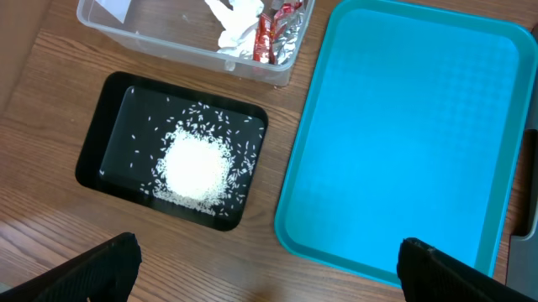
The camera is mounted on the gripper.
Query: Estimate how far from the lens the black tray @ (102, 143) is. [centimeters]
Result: roughly 44.3 centimeters
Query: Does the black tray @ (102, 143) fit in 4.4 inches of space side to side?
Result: no
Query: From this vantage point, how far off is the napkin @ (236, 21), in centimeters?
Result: roughly 41.0 centimeters
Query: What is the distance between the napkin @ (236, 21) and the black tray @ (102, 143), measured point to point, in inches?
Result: roughly 11.4 inches
